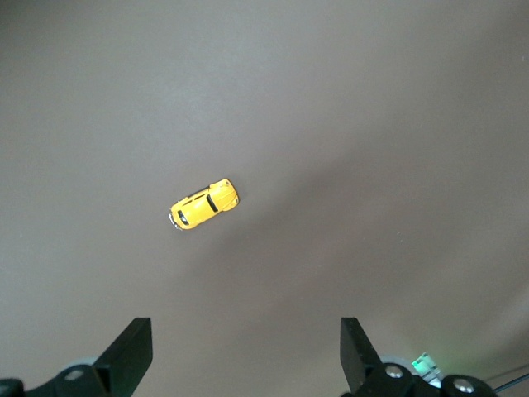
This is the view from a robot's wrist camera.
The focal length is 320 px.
Q1. Is the yellow beetle car at (193, 210) positioned less than 600mm from the arm's fingertips?
A1. Yes.

